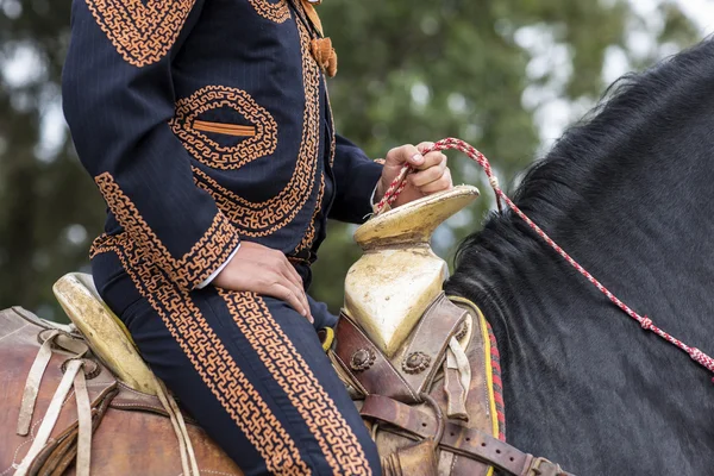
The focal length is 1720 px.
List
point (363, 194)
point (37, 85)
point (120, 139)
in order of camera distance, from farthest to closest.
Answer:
1. point (37, 85)
2. point (363, 194)
3. point (120, 139)

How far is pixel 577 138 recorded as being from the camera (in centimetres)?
507

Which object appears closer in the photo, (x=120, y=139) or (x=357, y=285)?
(x=120, y=139)

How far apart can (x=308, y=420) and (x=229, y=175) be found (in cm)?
73

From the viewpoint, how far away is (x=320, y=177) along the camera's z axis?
15.7 feet

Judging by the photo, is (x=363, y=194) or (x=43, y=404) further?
(x=363, y=194)

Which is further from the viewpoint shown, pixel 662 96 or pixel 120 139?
pixel 662 96

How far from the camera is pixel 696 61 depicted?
5.15 meters

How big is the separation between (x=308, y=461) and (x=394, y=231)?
1.14 meters

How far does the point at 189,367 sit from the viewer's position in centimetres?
409

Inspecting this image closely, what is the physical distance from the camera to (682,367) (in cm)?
458

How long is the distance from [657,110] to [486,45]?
45.8ft

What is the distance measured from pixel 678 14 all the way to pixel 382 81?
702 centimetres

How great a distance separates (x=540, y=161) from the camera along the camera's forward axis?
5.11 m

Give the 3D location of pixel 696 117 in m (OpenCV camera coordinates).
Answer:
(0.99, -0.35, 5.00)

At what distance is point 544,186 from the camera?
5035mm

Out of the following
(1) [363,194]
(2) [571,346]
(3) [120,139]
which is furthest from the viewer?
(1) [363,194]

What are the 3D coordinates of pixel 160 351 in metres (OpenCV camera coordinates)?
(-0.48, 0.28, 4.18)

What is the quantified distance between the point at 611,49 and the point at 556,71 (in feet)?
7.04

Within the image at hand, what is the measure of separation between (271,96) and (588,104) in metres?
20.6

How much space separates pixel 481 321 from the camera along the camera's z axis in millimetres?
4594

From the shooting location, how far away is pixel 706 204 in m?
4.86

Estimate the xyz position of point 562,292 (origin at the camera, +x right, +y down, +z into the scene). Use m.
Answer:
(0.57, 0.15, 4.78)
